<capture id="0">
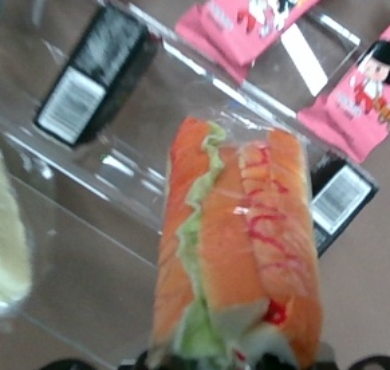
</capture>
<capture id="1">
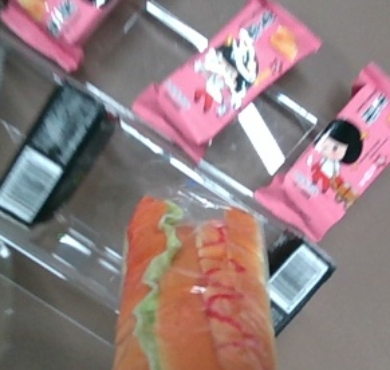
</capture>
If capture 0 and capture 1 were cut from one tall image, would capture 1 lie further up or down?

up

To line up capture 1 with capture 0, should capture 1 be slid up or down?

up

